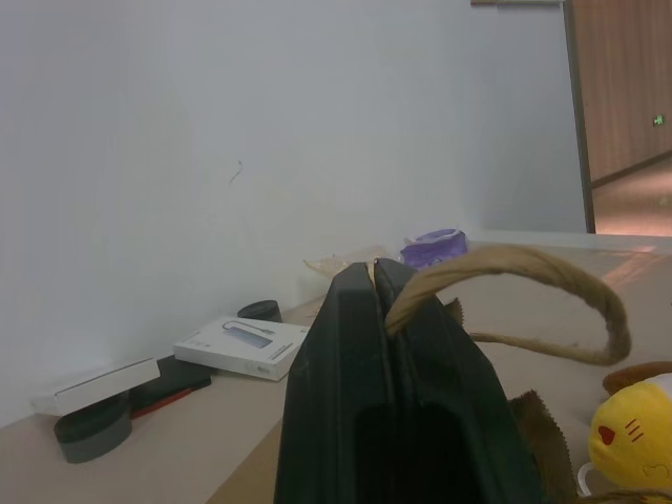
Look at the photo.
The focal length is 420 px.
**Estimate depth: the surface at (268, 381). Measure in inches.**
19in

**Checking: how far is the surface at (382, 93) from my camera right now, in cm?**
80cm

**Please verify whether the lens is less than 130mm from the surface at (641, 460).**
No

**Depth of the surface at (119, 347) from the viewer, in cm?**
59cm

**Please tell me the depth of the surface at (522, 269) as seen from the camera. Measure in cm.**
6cm

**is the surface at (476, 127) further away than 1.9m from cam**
No

